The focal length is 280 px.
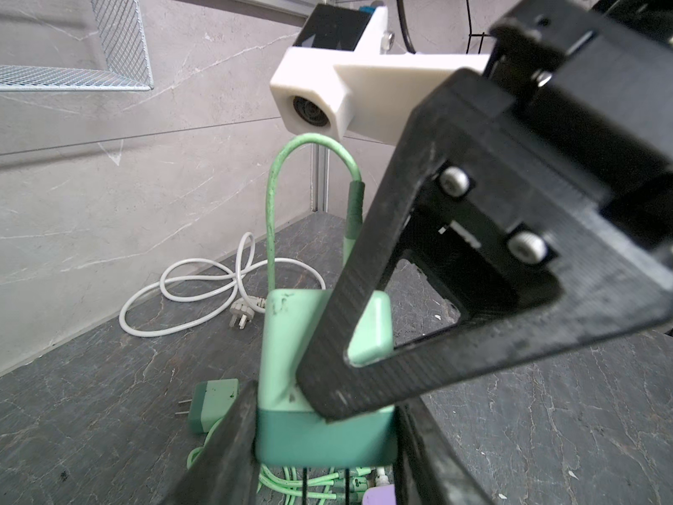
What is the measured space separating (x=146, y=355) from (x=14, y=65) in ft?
1.062

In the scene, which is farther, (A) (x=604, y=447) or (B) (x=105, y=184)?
(B) (x=105, y=184)

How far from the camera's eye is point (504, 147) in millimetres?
65

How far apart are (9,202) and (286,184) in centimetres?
45.9

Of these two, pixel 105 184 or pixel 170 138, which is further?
pixel 170 138

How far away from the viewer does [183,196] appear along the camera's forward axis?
47.7 cm

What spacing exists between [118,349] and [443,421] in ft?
1.343

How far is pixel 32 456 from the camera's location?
26.7 centimetres

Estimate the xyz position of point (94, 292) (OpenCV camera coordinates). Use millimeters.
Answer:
(-357, 54, 409)

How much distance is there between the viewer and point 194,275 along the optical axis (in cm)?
49.1

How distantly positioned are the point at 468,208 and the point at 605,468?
15.03 inches

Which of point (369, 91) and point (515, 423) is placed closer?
point (369, 91)

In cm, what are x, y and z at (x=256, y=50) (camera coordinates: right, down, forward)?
(-14.8, -35.0, 50.3)

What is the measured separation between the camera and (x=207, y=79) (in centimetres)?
44.7

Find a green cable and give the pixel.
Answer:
(269, 205)

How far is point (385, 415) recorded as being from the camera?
0.081 metres

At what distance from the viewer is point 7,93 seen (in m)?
0.284

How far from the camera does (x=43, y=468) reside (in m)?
0.261
